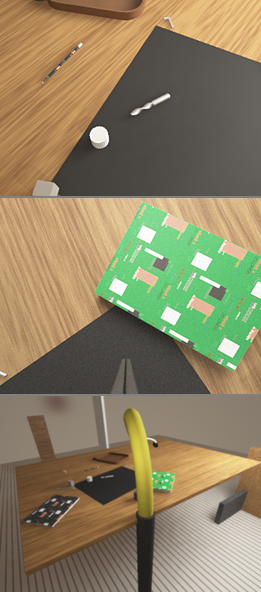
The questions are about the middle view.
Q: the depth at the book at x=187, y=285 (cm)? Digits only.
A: 18.7
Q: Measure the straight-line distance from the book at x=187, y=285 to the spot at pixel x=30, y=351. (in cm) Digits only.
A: 30.9
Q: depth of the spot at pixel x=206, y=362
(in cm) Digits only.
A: 20.3
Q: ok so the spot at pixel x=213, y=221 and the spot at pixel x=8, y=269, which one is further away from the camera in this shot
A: spot at pixel x=8, y=269
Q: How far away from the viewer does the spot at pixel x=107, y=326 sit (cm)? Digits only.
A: 22.0
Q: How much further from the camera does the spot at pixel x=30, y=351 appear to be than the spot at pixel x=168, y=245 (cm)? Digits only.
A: 4.6
